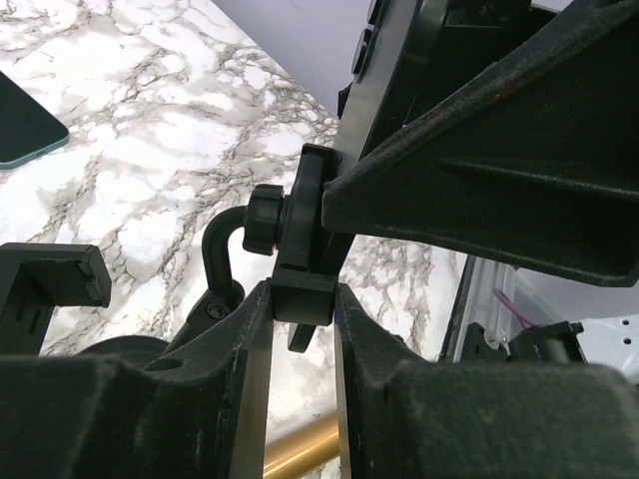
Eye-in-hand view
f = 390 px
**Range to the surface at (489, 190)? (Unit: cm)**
10.0 cm.

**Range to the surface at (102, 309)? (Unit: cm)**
30.3 cm.

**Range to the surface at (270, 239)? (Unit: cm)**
14.3 cm.

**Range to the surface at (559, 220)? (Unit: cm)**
10.2 cm.

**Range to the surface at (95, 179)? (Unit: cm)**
35.6 cm.

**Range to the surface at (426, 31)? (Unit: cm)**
8.8 cm.

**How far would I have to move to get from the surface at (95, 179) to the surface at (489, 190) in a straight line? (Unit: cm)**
36.2 cm.

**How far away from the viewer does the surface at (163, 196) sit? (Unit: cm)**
38.6 cm.

